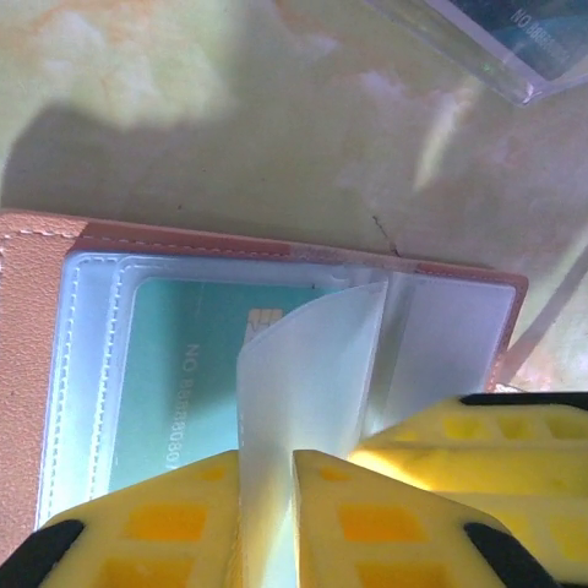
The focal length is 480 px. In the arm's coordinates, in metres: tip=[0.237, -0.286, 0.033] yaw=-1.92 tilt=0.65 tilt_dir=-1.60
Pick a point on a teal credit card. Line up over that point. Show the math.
Teal credit card: at (186, 381)
Going straight down, the gripper lands at: (263, 437)
Offset right in the image ~ -0.012 m
Offset up in the image ~ 0.012 m
Image right, in the arm's axes = (cos(yaw), sin(yaw)) = (cos(-1.92), sin(-1.92)) = (-0.342, -0.940)
Image up, in the arm's axes = (-sin(yaw), cos(yaw)) = (0.940, -0.342)
Move = offset right * image right + offset up * image up = -0.012 * (-0.342, -0.940) + 0.012 * (0.940, -0.342) = (0.015, 0.007) m
Target = tip + move = (0.237, -0.286) + (0.015, 0.007) = (0.252, -0.279) m
Length of the move = sqrt(0.015**2 + 0.007**2) = 0.017 m
Lined up before the move (within 0.02 m)? 0.017 < 0.02, so yes
